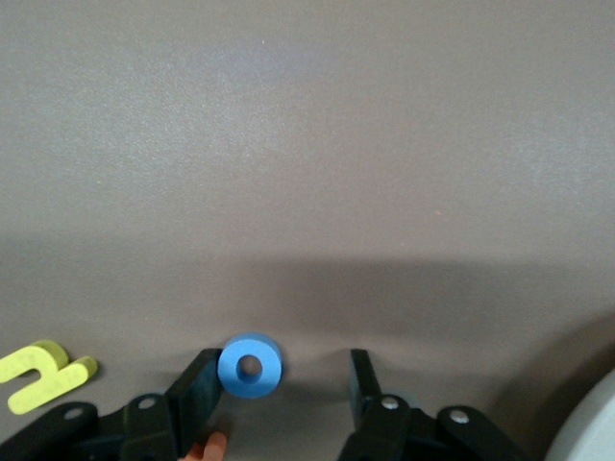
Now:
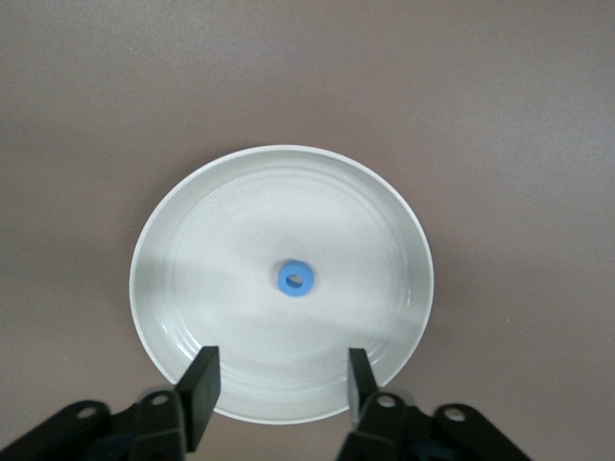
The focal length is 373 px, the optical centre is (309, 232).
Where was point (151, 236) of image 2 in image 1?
out of view
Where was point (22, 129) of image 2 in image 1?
[292, 365]
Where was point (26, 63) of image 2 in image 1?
[294, 272]
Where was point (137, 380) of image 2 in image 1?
out of view
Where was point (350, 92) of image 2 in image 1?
out of view
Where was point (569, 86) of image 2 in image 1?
out of view
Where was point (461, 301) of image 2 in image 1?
out of view
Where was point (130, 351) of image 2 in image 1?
out of view
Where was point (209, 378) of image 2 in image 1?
on the gripper
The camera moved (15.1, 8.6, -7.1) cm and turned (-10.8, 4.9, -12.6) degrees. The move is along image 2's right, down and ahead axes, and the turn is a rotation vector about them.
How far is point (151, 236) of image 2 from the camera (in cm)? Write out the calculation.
Same point in image 1: out of view, so can't triangulate
Estimated depth ≈ 22.9 cm
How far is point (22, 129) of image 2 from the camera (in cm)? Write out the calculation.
Same point in image 1: (292, 365)
Lens distortion: small
Corrected for the turn = (292, 365) rotated by (10.8, -4.9, 12.6) degrees = (241, 281)
Parallax in x = 241 - 22 = 219 px
Pixels from centre = 241 - 309 = -68 px
Depth = (focal length * move right - pixels from centre * move ahead) / parallax = (373 * 15.1 - (-68) * (-7.1)) / 219 = (5632.3 - 482.8) / 219 = 5149.5 / 219 = 23.5 cm
